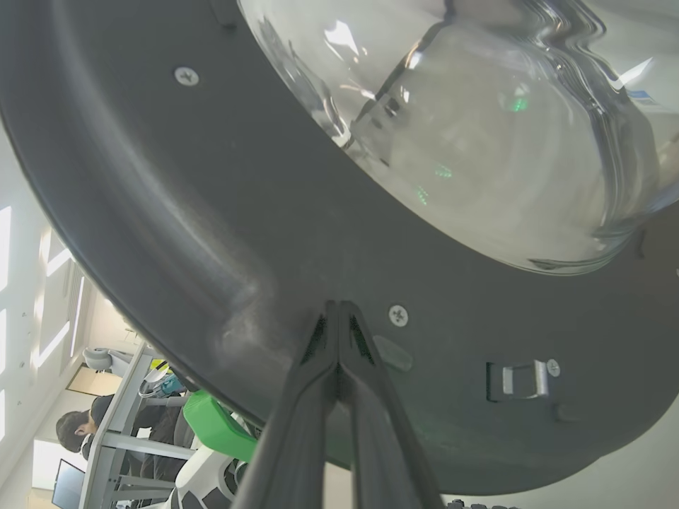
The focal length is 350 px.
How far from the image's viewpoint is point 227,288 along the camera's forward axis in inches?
4.55

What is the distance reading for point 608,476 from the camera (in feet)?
1.433

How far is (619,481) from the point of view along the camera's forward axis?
0.426 metres

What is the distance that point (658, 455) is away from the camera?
1.314ft
